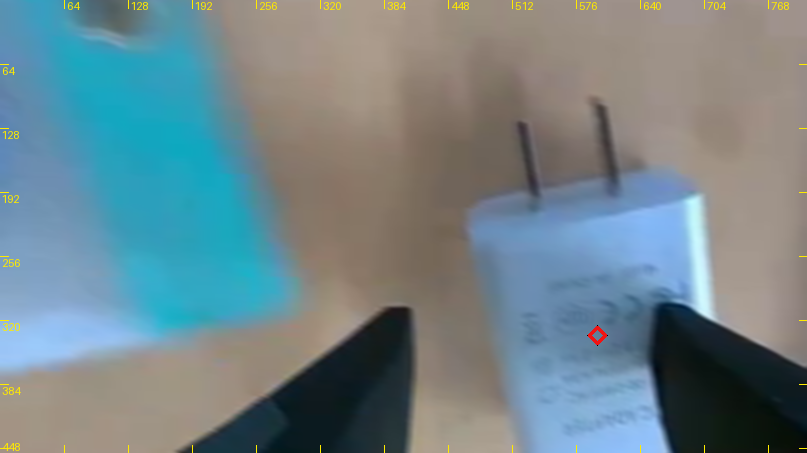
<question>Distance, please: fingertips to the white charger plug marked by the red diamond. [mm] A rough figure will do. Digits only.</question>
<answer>9</answer>
